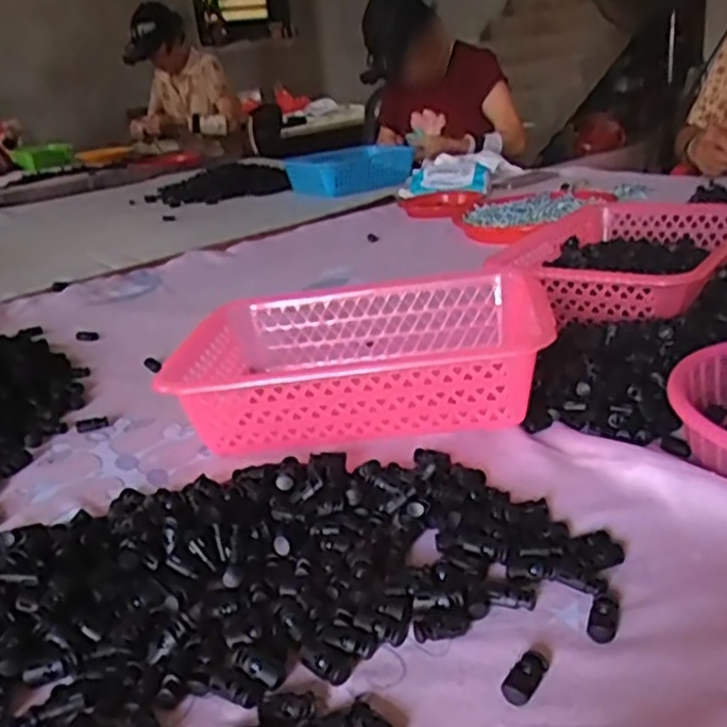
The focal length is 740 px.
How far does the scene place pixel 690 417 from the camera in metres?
0.467

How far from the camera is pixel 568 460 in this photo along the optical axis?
1.722 ft

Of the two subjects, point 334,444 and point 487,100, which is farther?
point 487,100

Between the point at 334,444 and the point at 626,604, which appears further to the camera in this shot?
the point at 334,444

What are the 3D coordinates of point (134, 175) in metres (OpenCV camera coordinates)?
(-0.650, -0.533, 2.108)

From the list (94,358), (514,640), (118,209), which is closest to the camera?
(514,640)

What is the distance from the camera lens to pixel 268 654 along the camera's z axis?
37.6 centimetres

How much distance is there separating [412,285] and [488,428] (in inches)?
7.42

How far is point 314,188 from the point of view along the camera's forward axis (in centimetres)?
154.4

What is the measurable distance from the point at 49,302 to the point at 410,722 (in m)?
0.849

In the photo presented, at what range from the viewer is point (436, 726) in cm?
33.9

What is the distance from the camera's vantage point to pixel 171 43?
229.2 centimetres

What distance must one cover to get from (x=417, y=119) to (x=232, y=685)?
166.0 centimetres

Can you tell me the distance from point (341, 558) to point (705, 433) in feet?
0.766

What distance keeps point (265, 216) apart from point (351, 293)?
863mm

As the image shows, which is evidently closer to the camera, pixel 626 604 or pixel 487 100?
pixel 626 604

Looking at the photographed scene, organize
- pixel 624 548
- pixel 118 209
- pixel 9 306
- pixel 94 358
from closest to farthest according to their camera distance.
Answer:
1. pixel 624 548
2. pixel 94 358
3. pixel 9 306
4. pixel 118 209

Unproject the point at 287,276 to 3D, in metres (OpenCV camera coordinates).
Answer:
(-0.109, -0.124, 1.064)

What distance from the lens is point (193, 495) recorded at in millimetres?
486

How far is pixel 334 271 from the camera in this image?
107.7cm

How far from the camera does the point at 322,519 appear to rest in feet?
1.574

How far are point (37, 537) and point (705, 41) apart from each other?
2590mm

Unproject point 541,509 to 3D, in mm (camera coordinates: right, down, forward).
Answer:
(112, 92, 467)
